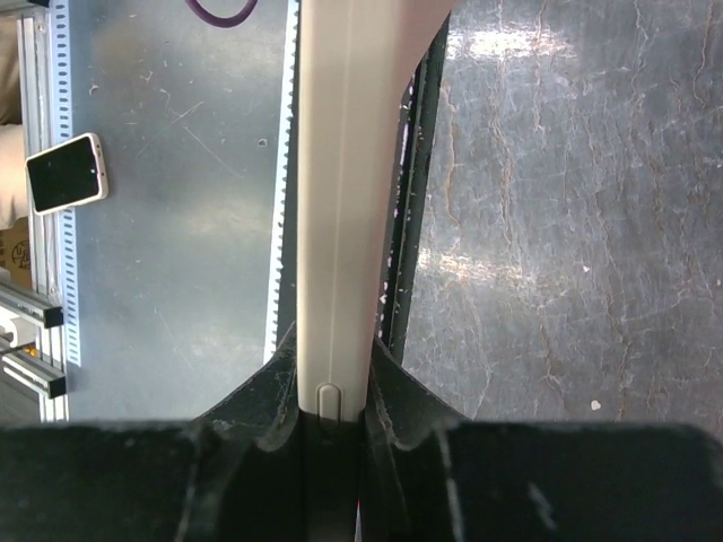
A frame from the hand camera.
Q1. Please estimate how far the surface at (192,238) lies from the surface at (203,148). Tell me briefly.
A1. Around 99 mm, point to point.

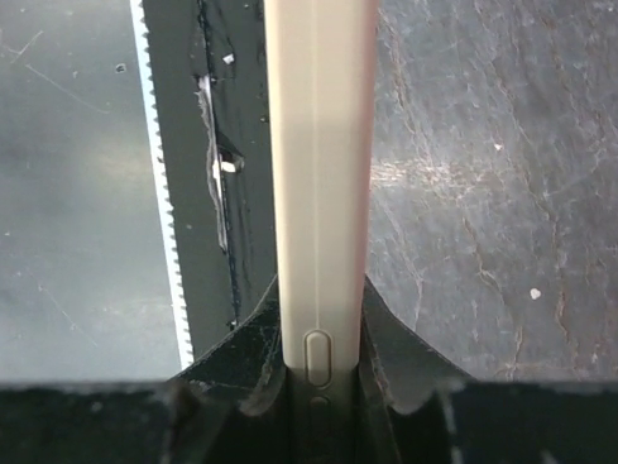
Q2. Please estimate how far the surface at (609,258) lies from the surface at (296,348). Tell me briefly.
A2. Around 302 mm, point to point.

